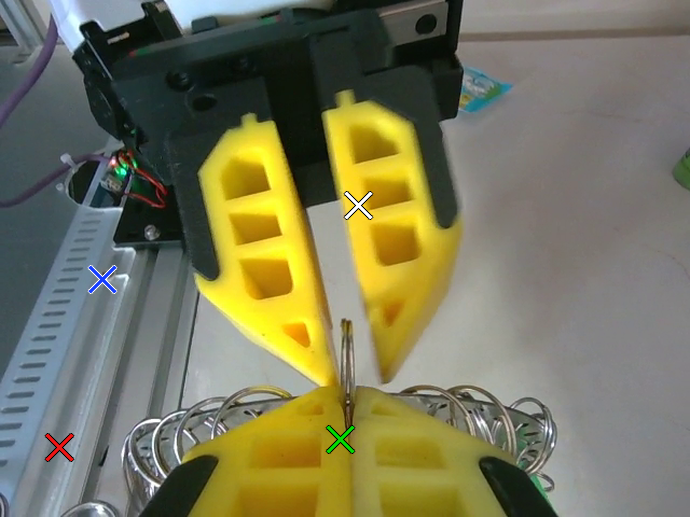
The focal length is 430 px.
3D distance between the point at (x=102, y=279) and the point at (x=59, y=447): 13.3 cm
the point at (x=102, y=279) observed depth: 35.2 cm
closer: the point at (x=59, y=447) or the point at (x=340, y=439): The point at (x=340, y=439)
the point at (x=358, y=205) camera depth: 9.6 cm
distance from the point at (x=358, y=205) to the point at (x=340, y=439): 5.0 cm
